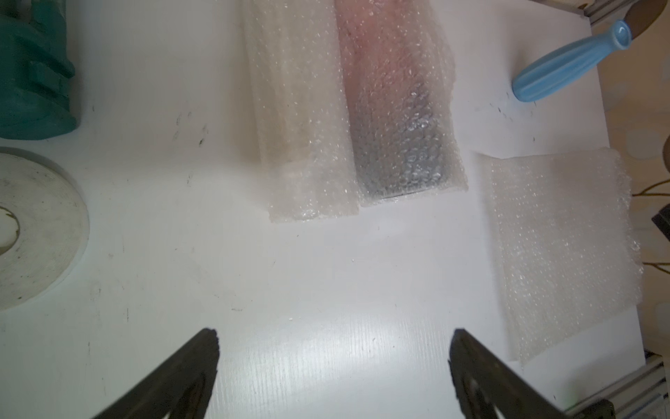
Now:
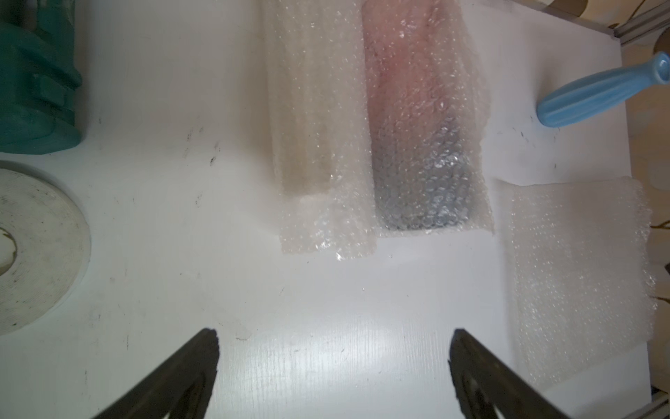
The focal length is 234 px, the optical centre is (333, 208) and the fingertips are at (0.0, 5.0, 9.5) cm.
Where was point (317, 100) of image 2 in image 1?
[293, 72]
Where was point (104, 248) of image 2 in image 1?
[102, 226]
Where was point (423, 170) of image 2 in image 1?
[396, 133]
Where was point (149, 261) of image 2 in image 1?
[144, 237]
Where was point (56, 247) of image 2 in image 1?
[56, 225]
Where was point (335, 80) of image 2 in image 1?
[308, 52]
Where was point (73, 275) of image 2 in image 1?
[73, 251]
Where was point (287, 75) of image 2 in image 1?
[264, 52]
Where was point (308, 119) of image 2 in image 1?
[286, 90]
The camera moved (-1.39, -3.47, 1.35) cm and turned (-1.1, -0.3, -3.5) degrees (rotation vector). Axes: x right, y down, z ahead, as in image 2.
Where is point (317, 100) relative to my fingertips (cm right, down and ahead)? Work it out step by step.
Match in image 1: (293, 72)
Lens distortion: small, but non-square pixels can throw off triangulation
Depth ≈ 18.9 cm
Right of the camera ≈ -1.3 cm
Down from the camera ≈ -8.2 cm
From the fingertips = (right, down, depth) - fingertips = (-1.3, -8.2, 18.9) - (0.0, 5.0, 9.5) = (-1.3, -13.2, 9.4) cm
Between the fingers? no
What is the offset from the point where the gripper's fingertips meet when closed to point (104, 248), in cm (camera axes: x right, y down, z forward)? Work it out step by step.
Match in image 1: (102, 226)
Lens distortion: small
Corrected for the turn = (102, 226) rotated by (1.1, 0.3, 3.5) degrees = (104, 207)
Disparity in y = 207 - 248 = -41 px
Pixels from centre = 207 - 208 = -1 px
Depth = (focal length * move down - pixels from centre * move ahead) / disparity = (234 * (-3.47) - (-1) * 1.35) / (-41) = (-811.98 - (-1.35)) / (-41) = -810.63 / (-41) = 19.8 cm
Right of the camera ≈ -19.4 cm
Down from the camera ≈ 3.2 cm
From the fingertips = (right, down, depth) - fingertips = (-19.4, 3.2, 19.8) - (0.0, 5.0, 9.5) = (-19.4, -1.8, 10.3) cm
Between the fingers? no
